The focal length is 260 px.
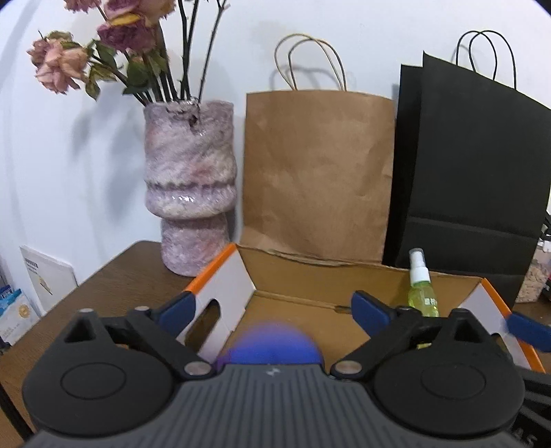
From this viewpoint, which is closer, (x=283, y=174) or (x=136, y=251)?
(x=283, y=174)

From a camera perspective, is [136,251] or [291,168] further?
[136,251]

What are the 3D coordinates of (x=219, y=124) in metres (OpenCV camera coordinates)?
(-0.066, -0.129, 0.292)

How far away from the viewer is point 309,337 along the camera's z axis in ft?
0.863

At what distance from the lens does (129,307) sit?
0.280 metres

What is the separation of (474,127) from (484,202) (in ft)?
0.311

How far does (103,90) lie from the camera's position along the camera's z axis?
1.279 feet

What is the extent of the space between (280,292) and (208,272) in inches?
4.37

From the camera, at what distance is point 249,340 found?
0.833ft

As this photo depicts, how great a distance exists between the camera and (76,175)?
475 mm

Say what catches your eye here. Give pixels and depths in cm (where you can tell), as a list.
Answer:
- blue round container [272, 345]
- open cardboard box [310, 286]: 30.6 cm
- black paper bag [475, 172]: 23.7 cm
- brown paper bag [320, 172]: 31.7 cm

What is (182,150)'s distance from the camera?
27.8cm

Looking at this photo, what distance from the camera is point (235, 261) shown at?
0.974 ft

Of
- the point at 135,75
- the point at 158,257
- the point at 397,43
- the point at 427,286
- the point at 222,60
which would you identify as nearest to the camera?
the point at 427,286

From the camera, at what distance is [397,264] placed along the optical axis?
291mm

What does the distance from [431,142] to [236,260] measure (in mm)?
267

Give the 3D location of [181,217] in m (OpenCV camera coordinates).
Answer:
(-0.115, -0.015, 0.306)

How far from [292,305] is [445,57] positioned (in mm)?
445
